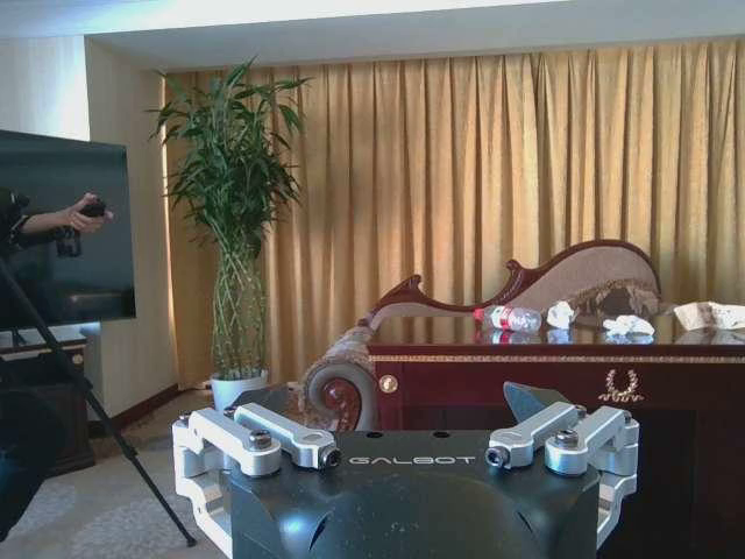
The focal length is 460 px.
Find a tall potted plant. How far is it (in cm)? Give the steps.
Location: (234, 221)
Edge pixels: (213, 325), (235, 68)
Span in pixels = sqrt((235 - 213)^2 + (325 - 68)^2) = 258 px
Actual span ≈ 140.8 cm
Distance from the camera = focal length * actual span / span in pixels = 460 * 140.8 / 258 = 251.0 cm
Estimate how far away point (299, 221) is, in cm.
328.9
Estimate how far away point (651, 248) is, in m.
3.102
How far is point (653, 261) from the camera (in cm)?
307.7
